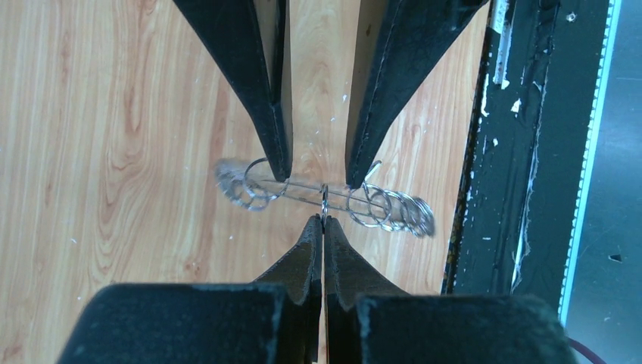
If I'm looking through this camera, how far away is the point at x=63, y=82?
35.0 centimeters.
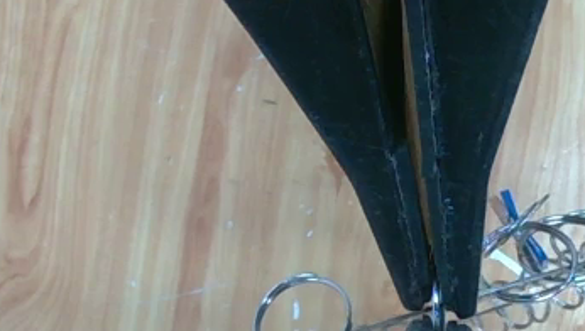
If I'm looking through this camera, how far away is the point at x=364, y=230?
36.1 centimeters.
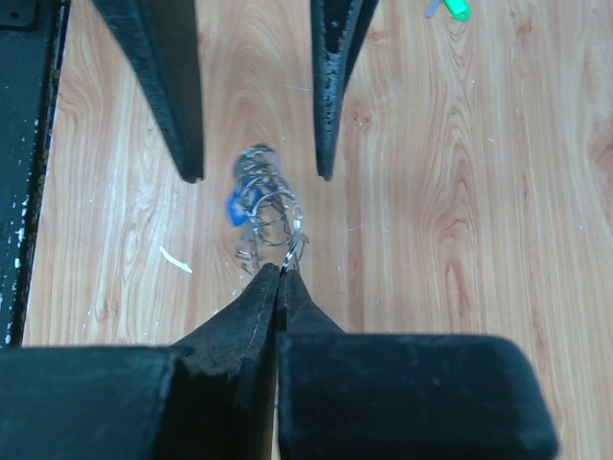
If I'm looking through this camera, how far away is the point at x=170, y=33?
11.2 centimeters.
